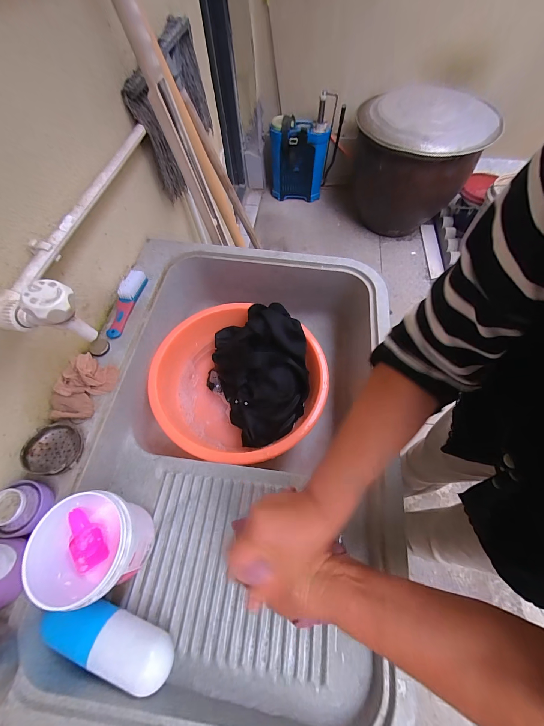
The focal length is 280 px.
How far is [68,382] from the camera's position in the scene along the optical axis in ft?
1.556

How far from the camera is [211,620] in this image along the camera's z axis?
39.7 centimetres

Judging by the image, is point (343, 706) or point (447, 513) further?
point (447, 513)

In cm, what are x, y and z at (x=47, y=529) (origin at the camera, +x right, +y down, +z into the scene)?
(-29.7, 22.0, 37.5)

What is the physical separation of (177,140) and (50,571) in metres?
0.713

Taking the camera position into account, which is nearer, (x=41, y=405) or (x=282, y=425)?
(x=41, y=405)

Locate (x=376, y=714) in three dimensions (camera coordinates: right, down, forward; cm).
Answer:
(12.1, 40.5, 32.7)

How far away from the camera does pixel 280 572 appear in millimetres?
287

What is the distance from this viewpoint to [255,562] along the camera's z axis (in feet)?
0.930

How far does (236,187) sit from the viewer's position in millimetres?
2042

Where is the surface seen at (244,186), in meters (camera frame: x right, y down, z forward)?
(-0.202, -1.290, 2.070)

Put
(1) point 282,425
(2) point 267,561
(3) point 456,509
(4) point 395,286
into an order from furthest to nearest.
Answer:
(4) point 395,286 > (3) point 456,509 > (1) point 282,425 > (2) point 267,561

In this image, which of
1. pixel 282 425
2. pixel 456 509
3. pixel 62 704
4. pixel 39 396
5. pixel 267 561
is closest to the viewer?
pixel 267 561

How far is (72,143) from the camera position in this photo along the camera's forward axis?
472mm

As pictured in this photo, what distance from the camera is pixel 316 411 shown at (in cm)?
56.4

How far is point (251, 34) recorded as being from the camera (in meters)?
1.390

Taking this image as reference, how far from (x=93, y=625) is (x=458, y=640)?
0.426 meters

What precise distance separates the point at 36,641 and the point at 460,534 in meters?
0.743

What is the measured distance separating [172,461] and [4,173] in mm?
481

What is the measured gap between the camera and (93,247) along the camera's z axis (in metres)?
0.522

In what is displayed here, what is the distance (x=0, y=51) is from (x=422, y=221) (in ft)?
6.273

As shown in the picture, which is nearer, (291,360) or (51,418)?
(51,418)

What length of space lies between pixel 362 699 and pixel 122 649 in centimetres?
29.4
